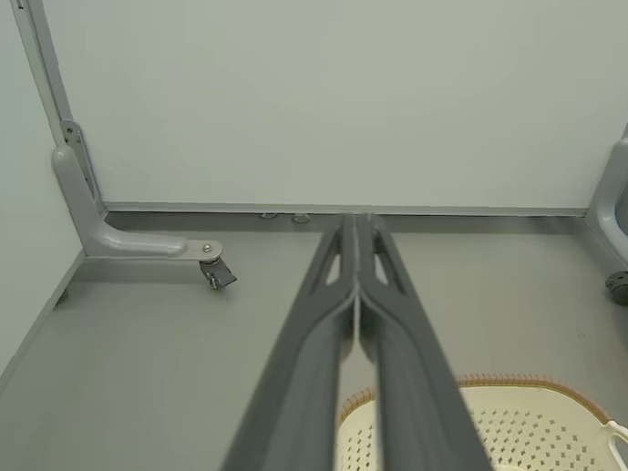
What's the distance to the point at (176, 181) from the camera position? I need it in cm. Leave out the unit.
80.5
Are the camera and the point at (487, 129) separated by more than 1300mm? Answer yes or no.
no
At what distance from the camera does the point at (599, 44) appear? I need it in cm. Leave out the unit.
66.1
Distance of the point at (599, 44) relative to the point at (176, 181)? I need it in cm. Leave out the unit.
74.6
